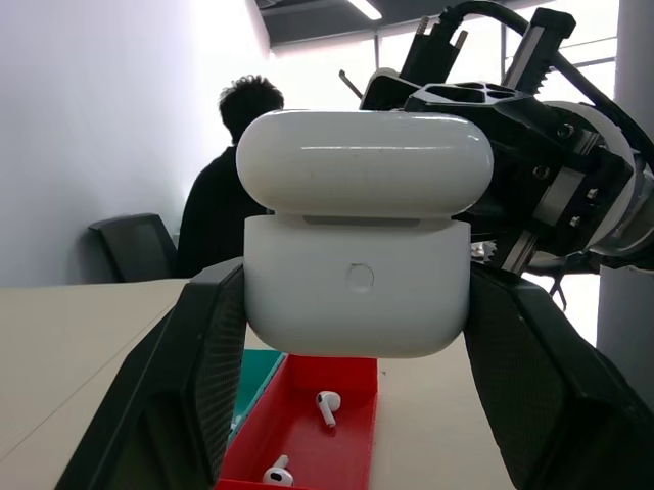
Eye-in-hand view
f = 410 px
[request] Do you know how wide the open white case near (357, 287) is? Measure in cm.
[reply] About 4.9 centimetres.
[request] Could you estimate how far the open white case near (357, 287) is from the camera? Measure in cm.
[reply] Depth: 8.5 centimetres.
